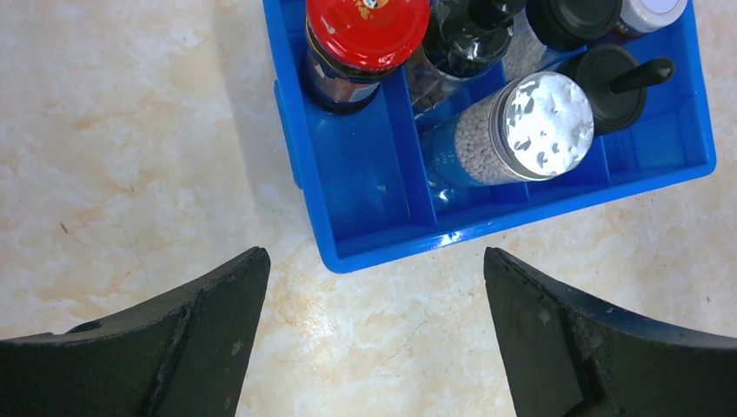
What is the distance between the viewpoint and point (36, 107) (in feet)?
0.915

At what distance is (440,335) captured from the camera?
0.357m

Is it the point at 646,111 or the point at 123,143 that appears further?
the point at 646,111

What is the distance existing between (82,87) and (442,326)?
0.362 meters

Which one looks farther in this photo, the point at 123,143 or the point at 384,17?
the point at 123,143

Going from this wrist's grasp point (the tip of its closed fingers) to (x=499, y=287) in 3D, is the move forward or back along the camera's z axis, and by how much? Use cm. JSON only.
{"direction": "back", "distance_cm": 1.8}

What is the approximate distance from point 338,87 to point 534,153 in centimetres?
12.9

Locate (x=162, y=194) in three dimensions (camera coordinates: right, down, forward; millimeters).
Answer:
(-170, -12, 300)

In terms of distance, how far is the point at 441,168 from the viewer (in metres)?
0.287

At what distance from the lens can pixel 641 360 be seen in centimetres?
6.2

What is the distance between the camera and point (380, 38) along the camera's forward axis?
0.194m

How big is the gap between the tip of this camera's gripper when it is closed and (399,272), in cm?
20.3

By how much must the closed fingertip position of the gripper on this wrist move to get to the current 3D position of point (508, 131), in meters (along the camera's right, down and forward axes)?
(0.070, -0.060, 0.047)

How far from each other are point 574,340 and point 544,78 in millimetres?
159

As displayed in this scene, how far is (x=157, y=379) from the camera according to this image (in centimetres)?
7.3

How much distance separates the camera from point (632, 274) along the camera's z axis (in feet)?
1.338

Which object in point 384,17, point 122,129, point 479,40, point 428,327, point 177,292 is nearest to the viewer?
point 177,292

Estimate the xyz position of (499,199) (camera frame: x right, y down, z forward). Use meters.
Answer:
(0.114, -0.008, 0.343)

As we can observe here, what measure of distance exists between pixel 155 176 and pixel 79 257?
8.3 centimetres

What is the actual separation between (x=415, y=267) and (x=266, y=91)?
20.4cm

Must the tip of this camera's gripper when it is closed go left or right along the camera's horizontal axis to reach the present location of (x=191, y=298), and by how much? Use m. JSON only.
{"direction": "left", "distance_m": 0.045}

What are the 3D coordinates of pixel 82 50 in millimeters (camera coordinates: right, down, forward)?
(-225, -121, 285)

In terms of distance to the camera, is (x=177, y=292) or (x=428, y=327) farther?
(x=428, y=327)

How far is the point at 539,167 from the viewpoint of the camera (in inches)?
7.92

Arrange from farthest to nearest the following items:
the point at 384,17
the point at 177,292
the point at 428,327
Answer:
the point at 428,327 → the point at 384,17 → the point at 177,292

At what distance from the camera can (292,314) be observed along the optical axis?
1.068ft

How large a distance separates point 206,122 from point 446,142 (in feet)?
0.638
